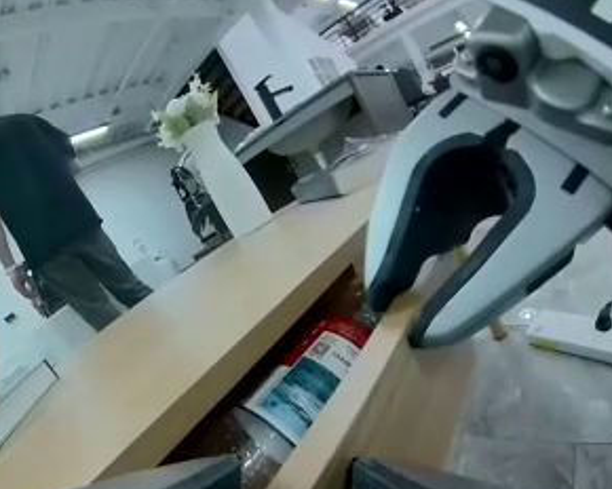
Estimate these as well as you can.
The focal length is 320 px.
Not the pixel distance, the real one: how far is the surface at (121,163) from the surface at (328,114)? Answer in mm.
5153 mm

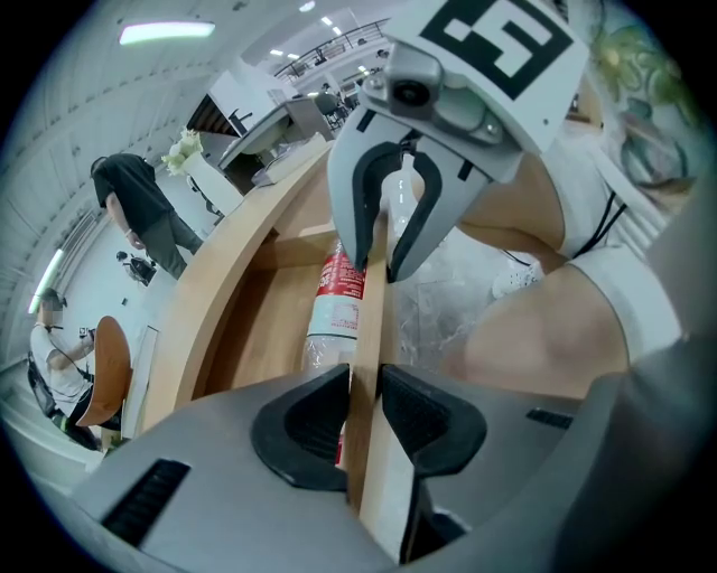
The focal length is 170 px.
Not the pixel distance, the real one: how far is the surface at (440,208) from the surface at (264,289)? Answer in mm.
266 mm

